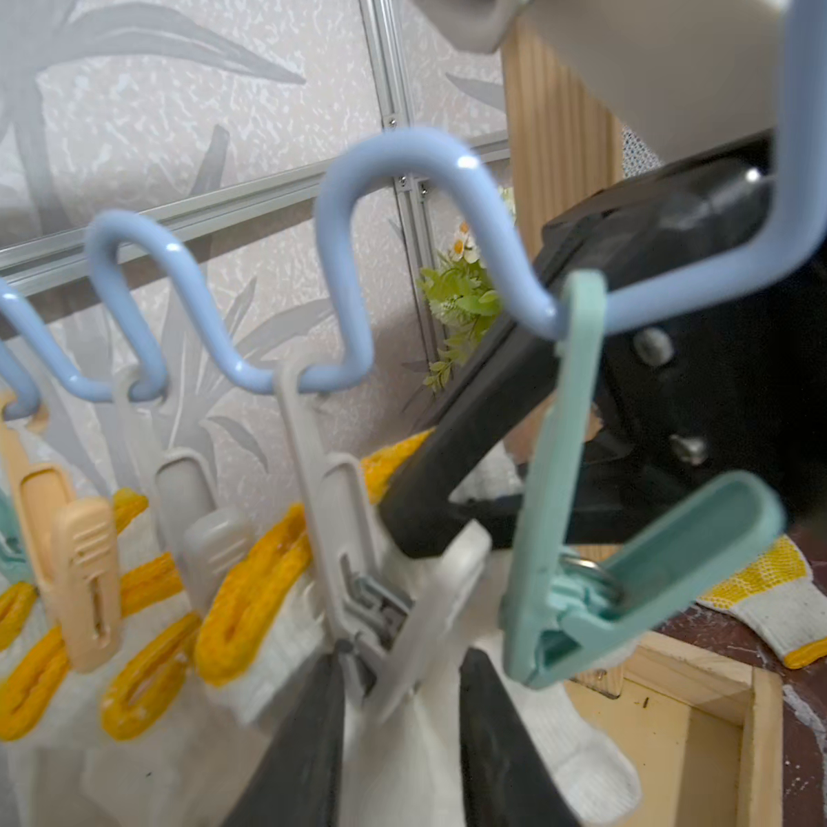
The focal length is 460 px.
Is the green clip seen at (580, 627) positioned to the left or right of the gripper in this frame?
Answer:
right
